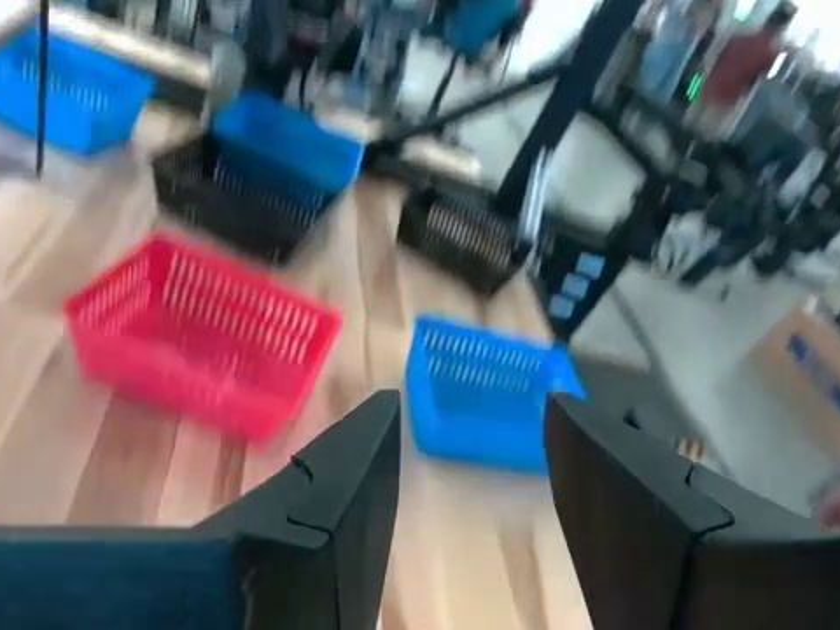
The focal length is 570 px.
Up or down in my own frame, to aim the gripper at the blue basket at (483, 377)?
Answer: down
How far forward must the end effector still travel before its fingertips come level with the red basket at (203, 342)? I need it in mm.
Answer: 304 mm
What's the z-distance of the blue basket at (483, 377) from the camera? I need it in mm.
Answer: 531 mm
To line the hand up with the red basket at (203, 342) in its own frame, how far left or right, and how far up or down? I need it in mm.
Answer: 185 mm left; 108 mm down
